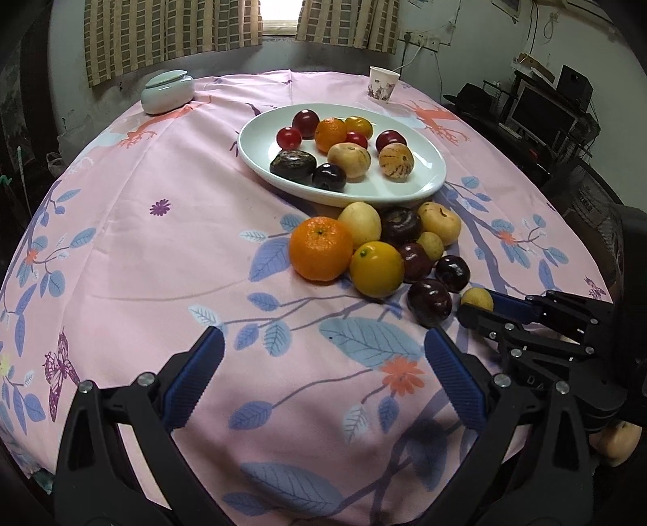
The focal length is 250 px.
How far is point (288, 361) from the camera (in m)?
0.14
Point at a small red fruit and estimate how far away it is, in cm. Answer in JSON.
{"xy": [288, 137], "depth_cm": 27.2}
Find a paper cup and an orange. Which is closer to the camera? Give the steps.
Paper cup: pixel (383, 81), depth: about 44.8 cm
Orange: pixel (322, 242), depth: about 16.3 cm
Compare the depths: 16.3 < 44.8
Closer to the camera: orange
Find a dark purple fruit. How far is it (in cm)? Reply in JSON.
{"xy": [428, 296], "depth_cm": 15.6}
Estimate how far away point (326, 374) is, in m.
0.14
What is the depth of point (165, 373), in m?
0.07
